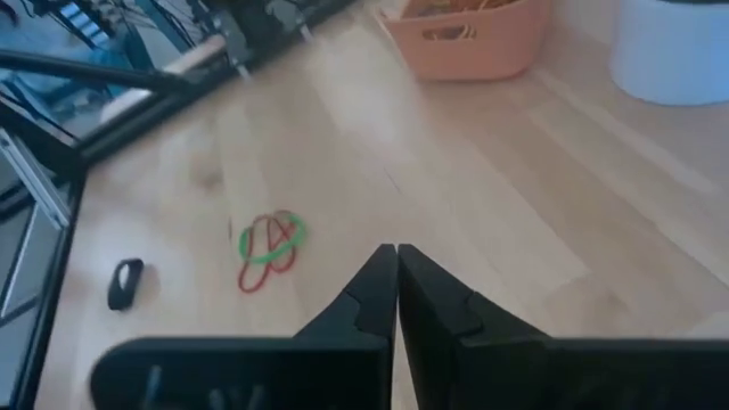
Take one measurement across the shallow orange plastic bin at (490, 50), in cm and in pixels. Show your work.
True span ≈ 12.8 cm
Edges: (393, 39), (542, 39)
Span in the image = 542 - 393 = 149 px
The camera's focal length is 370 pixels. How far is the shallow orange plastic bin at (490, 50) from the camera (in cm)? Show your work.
Depth = focal length * true span / span in the image = 370 * 12.8 / 149 = 31.8 cm
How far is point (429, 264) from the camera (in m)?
0.089
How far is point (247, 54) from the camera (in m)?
0.523
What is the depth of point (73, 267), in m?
0.445
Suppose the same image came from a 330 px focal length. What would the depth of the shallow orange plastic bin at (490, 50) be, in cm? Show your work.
Depth = focal length * true span / span in the image = 330 * 12.8 / 149 = 28.3 cm
